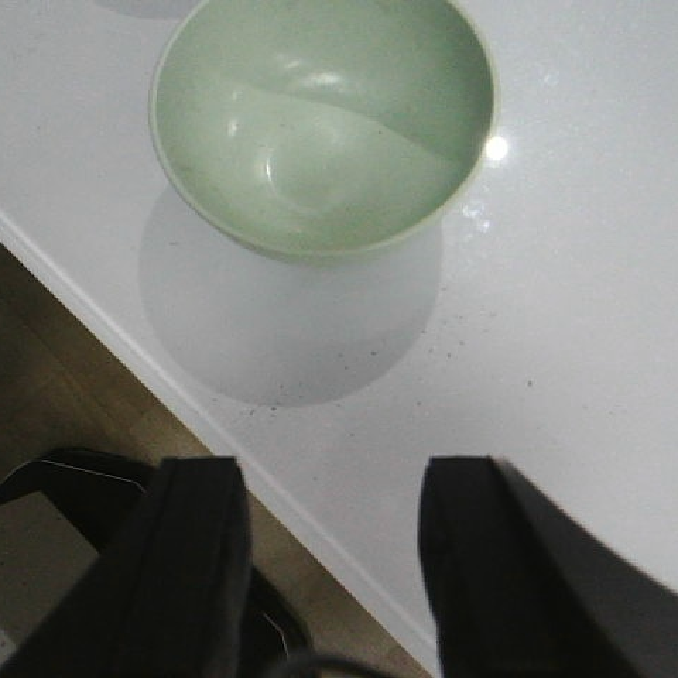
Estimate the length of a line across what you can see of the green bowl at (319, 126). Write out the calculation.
True span ≈ 12.6 cm
Opposite edges: (153, 129), (489, 129)
Apparent span = 489 - 153 = 336 px
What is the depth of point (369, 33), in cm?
30.3
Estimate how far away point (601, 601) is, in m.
0.07
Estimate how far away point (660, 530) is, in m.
0.28
